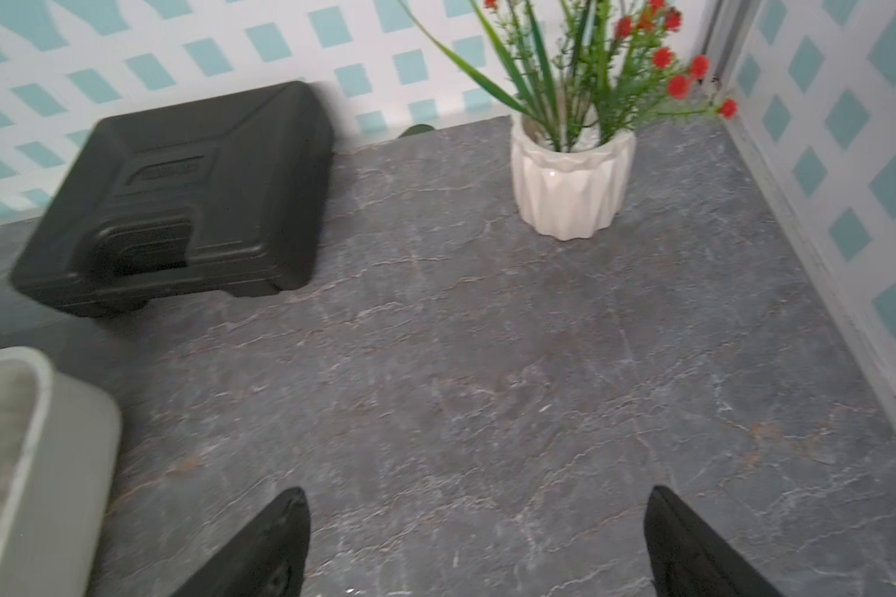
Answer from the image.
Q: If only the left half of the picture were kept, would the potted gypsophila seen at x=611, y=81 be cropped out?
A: yes
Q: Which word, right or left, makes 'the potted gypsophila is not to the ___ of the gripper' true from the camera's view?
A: left
